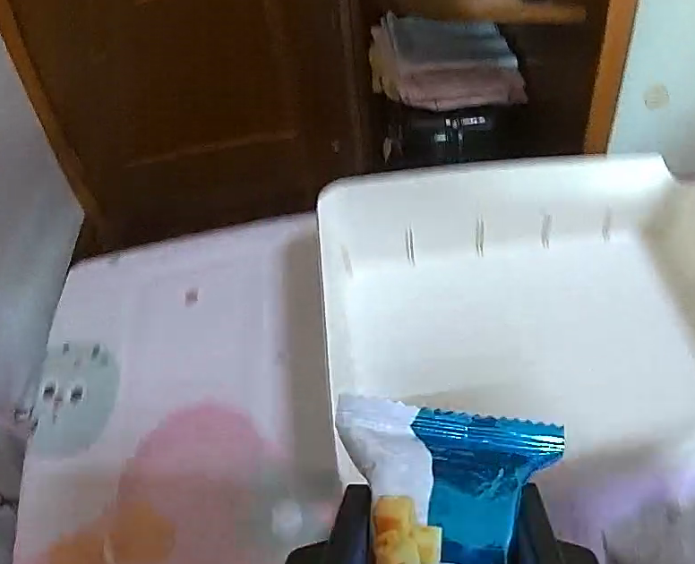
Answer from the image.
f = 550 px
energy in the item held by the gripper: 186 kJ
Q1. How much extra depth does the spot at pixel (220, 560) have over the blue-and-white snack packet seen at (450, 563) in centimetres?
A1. 23.0 cm

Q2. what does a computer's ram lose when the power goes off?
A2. the data stored in it

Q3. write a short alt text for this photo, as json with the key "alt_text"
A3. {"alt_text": "a gripper holding a small shiny wrapper near an open container on a pastel patterned surface"}

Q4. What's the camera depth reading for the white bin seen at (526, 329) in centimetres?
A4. 40.4 cm

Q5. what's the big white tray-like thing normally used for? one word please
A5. storage

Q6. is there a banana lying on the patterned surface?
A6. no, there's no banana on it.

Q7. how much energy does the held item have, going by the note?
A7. 186 kJ

